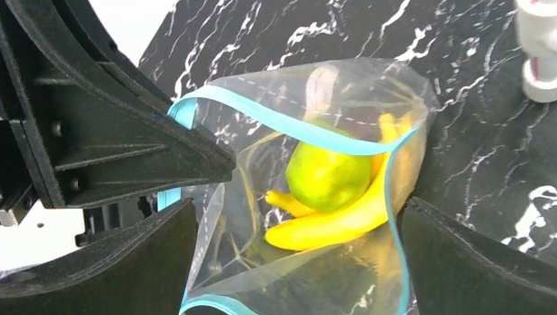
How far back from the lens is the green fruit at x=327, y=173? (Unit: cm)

It's about 31.6 cm away.

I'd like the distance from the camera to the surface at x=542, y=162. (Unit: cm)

32.2 cm from the camera.

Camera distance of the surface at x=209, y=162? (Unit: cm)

It's about 19.8 cm away.

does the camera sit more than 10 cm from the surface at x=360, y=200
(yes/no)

yes

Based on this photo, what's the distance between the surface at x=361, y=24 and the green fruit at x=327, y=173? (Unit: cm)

roughly 21.4 cm

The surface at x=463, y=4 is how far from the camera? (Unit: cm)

Approximately 38.2 cm.

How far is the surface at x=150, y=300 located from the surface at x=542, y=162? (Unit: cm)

Close to 34.1 cm.

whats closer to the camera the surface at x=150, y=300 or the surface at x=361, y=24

The surface at x=150, y=300.

